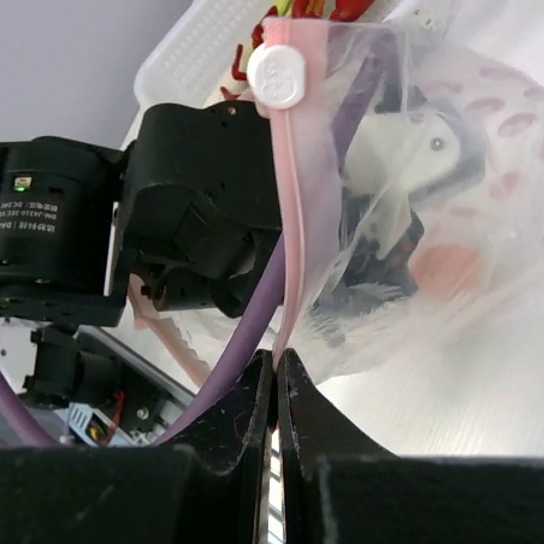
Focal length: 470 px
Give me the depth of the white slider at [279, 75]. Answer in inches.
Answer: I'd say 4.8 inches.
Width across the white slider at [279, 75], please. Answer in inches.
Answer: roughly 0.6 inches
